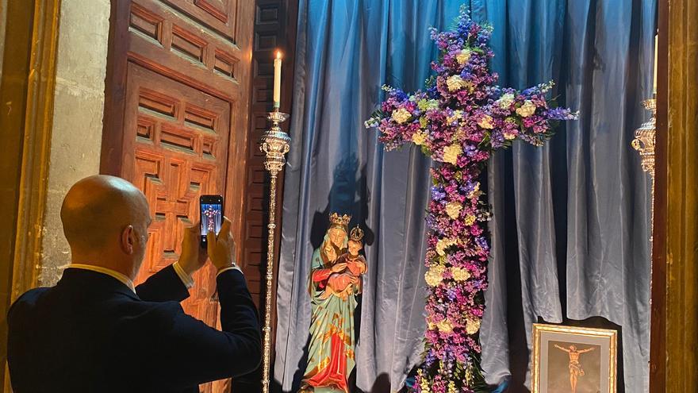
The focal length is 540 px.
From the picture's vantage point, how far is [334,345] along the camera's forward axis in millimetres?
3018

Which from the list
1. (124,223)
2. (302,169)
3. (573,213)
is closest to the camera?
(124,223)

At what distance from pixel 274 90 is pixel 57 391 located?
6.79ft

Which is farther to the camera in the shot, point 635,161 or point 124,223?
point 635,161

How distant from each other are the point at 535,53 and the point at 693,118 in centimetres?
207

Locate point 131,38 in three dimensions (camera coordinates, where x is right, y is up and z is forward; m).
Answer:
(-0.92, 0.67, 2.26)

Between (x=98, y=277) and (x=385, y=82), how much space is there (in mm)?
2440

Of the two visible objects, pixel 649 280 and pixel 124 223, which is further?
pixel 649 280

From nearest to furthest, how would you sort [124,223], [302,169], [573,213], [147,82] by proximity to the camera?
[124,223]
[147,82]
[573,213]
[302,169]

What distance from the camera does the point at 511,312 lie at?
2980 mm

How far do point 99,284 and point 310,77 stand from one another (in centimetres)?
252

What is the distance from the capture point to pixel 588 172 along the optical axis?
2.83 m

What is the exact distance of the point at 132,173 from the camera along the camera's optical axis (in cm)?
229

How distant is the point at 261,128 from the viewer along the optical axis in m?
3.44

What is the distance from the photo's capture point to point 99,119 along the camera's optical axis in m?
1.96

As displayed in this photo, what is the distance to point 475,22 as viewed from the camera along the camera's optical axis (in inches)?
117

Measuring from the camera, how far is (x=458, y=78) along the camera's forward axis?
8.63ft

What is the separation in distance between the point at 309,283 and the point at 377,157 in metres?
0.85

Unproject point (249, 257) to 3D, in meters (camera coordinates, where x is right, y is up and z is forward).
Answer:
(-0.64, -0.39, 3.42)

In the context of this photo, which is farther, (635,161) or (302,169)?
(302,169)

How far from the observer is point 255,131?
11.3 ft

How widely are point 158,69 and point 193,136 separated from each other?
0.39m

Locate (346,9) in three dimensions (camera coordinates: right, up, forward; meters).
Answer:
(-0.02, 1.18, 3.38)
